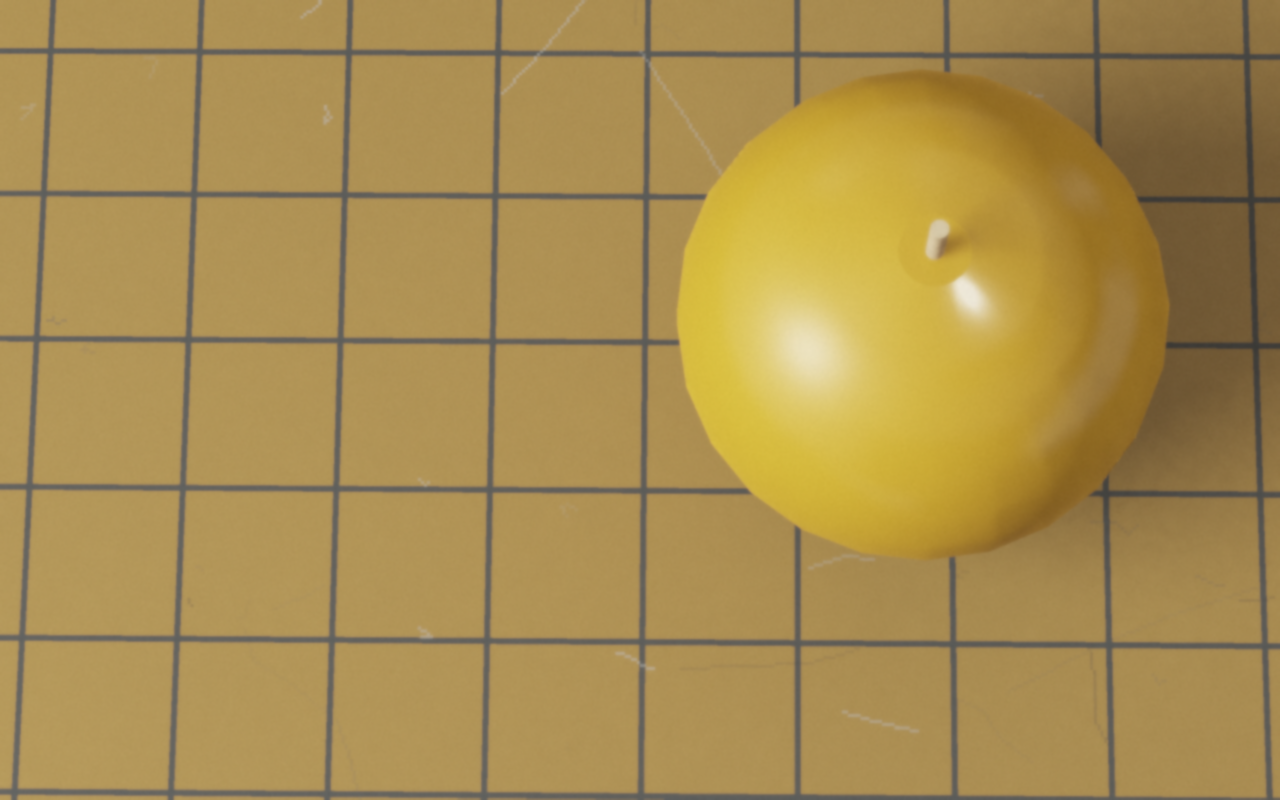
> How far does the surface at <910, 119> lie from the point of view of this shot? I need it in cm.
The distance from the camera to the surface at <910, 119> is 54.8 cm.
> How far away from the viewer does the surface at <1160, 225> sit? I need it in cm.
Judging by eye, the surface at <1160, 225> is 60.5 cm from the camera.
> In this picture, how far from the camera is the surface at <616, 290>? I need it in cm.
Along the camera's viewing axis, the surface at <616, 290> is 60.4 cm out.
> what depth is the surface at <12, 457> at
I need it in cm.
Along the camera's viewing axis, the surface at <12, 457> is 59.8 cm out.
